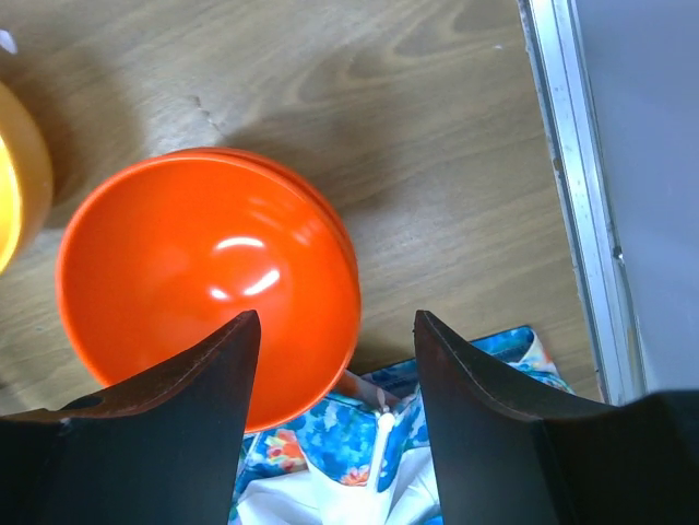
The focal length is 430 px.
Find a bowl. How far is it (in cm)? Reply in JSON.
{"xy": [190, 240], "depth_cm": 19.2}
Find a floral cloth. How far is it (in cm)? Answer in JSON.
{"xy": [333, 436], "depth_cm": 22.2}
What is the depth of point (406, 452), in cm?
25.7
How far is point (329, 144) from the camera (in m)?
0.213
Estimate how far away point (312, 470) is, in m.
0.239
